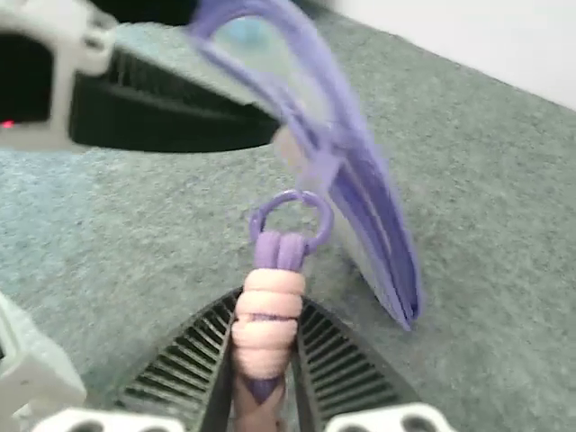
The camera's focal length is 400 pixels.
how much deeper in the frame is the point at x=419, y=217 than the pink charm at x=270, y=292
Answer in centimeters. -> about 24.1 centimeters
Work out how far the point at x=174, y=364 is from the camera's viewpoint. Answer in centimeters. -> about 9.2 centimeters
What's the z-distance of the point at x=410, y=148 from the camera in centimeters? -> about 39.8 centimeters
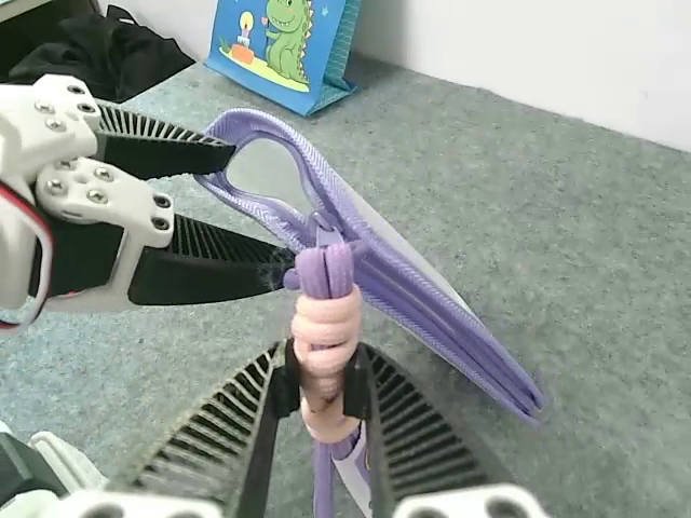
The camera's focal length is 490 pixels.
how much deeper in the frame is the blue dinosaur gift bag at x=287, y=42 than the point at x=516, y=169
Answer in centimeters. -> about 9.5 centimeters
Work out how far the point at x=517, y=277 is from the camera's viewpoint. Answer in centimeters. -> about 37.1 centimeters
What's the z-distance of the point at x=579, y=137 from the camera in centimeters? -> about 47.3 centimeters
